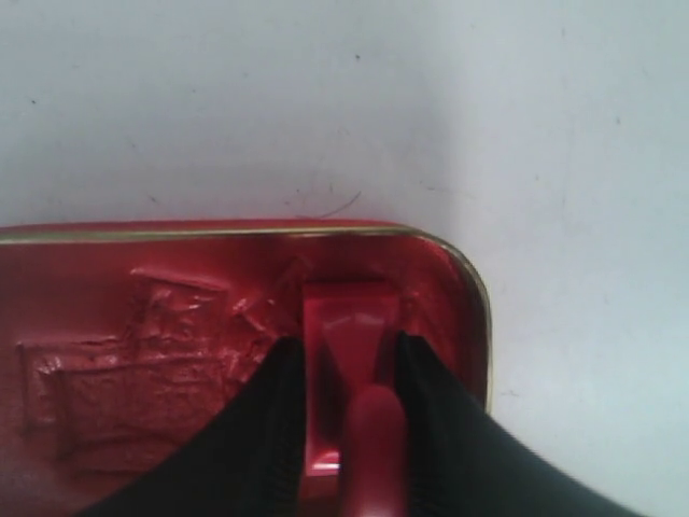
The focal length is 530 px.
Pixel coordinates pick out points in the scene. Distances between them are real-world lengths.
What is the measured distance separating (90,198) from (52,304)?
0.026 metres

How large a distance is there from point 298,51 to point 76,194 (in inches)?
2.46

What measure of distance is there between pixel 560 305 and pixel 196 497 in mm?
121

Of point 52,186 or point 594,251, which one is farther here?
point 594,251

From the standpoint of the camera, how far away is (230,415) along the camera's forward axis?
3.28 inches

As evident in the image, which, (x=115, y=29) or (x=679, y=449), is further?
(x=679, y=449)

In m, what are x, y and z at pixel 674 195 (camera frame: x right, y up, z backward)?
(0.093, 0.011, -0.151)

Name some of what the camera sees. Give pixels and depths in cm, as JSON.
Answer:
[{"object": "red oval tin", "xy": [141, 357], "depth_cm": 13.2}, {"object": "red stamp", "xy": [347, 357], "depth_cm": 10.9}]

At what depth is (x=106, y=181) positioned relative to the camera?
0.126 m

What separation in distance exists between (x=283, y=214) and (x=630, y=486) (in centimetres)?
13.6

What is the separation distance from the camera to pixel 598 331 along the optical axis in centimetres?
15.5

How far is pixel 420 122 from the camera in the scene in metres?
0.136

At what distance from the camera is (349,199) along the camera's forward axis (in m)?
0.135

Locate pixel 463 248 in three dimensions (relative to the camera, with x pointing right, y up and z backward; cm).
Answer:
(3.2, -0.4, -14.3)

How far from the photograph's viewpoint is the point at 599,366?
15.7cm

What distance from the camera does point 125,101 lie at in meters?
0.124

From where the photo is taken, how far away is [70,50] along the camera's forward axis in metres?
0.122
